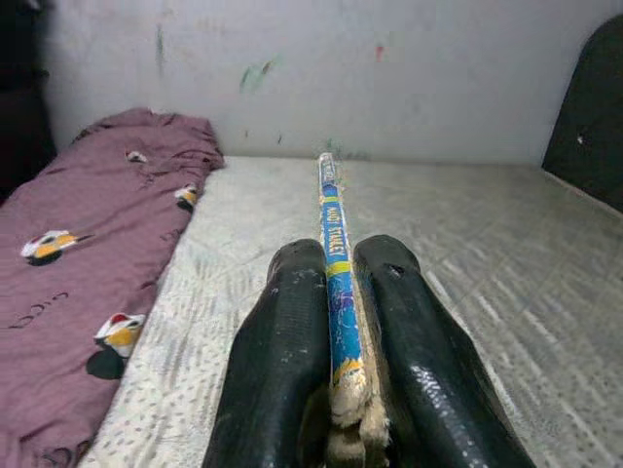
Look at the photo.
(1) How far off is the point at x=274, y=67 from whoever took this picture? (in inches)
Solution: Looks like 51.2 in.
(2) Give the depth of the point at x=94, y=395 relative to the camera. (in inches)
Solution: It's about 19.3 in away.
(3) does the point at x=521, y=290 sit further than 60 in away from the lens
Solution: no
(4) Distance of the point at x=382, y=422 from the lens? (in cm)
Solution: 6.1 cm or so.
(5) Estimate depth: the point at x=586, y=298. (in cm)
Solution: Depth: 77.8 cm.
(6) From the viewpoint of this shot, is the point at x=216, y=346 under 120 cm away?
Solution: yes
